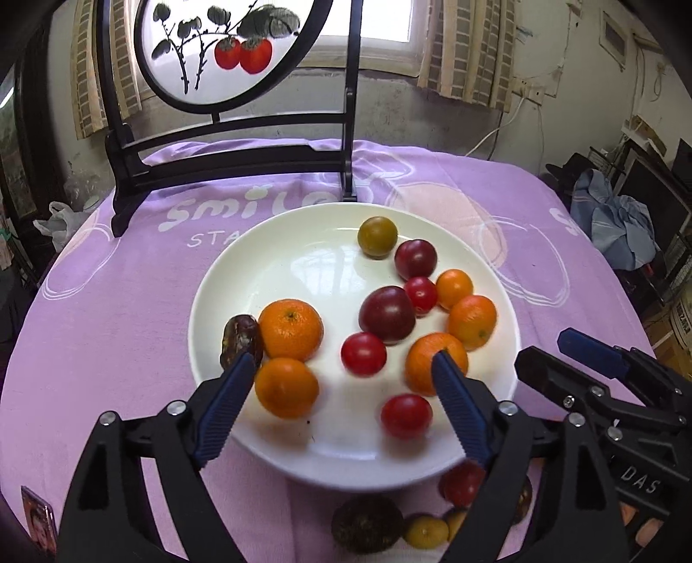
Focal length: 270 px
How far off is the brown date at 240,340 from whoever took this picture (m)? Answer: around 0.15 metres
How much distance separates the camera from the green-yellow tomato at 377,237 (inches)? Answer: around 10 inches
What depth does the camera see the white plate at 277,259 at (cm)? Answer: around 25 centimetres
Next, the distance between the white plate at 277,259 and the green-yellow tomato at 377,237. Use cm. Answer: around 10 centimetres
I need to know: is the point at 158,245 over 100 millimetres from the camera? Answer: yep
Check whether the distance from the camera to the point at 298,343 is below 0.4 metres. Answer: yep
